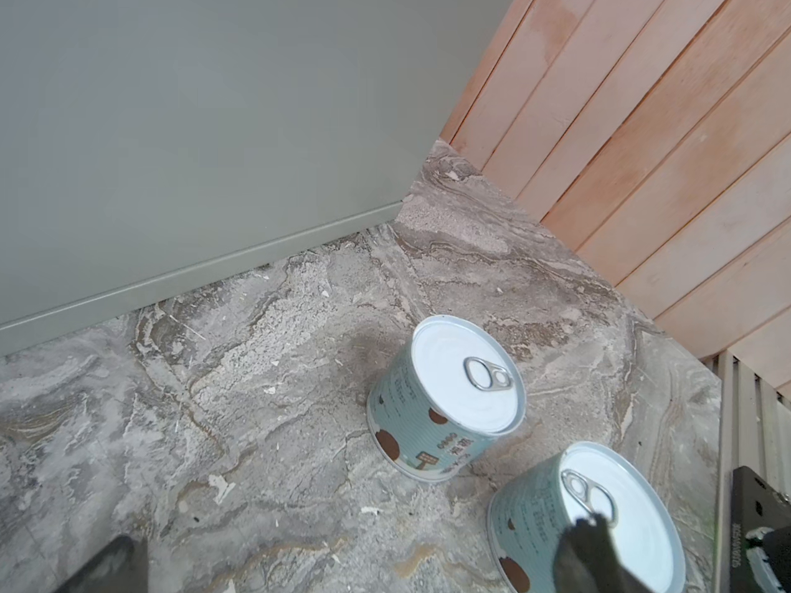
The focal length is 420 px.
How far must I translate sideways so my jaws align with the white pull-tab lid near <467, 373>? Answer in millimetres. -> 72 to the right
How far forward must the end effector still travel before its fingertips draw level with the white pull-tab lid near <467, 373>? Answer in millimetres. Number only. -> 136
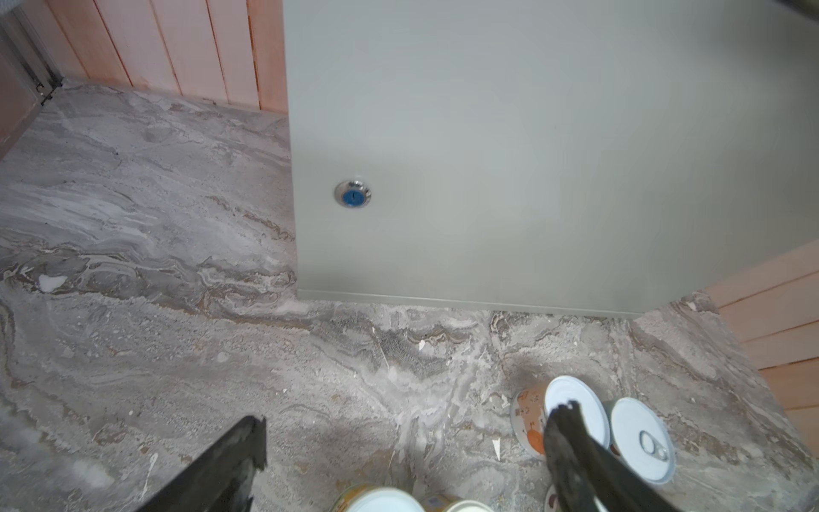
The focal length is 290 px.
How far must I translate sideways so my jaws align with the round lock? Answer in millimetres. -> 33 to the left
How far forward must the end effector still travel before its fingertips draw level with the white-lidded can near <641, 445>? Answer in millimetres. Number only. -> 125
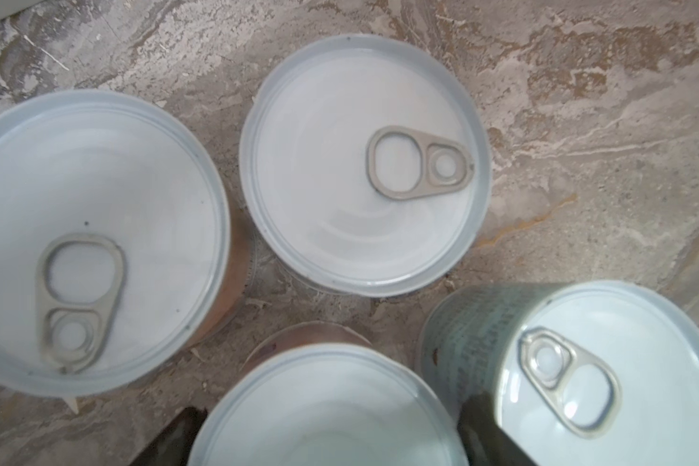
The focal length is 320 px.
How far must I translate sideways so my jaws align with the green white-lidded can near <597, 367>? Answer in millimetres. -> 81 to the right
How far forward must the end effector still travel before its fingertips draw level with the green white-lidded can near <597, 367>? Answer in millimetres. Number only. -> 6
